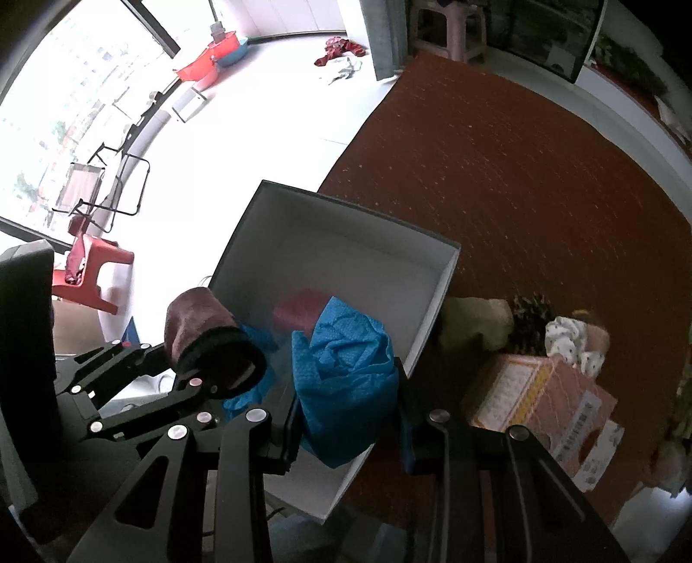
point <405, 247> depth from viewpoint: 10 in.
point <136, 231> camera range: 49 in.
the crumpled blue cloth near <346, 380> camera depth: 3 in.
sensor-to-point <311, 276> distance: 13 in.
